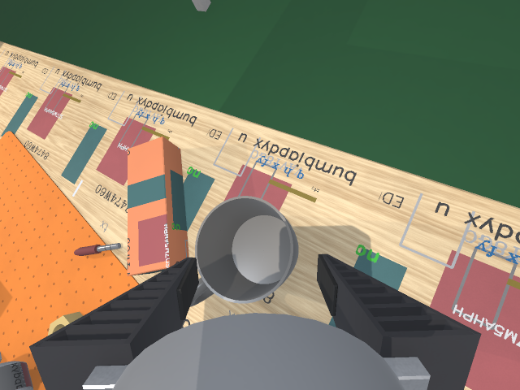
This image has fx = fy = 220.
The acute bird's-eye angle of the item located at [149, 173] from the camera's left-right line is 80°.
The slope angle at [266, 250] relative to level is 0°.
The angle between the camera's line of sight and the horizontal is 68°.
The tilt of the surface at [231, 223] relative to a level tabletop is 86°.
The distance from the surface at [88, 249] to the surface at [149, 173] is 12.1 centimeters.
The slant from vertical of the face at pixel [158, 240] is 90°.
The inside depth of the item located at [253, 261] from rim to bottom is 5.7 centimeters.
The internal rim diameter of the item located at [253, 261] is 6.9 centimeters.
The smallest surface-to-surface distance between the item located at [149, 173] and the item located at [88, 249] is 3.7 centimeters.
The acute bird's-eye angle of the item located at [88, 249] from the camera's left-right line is 7°.
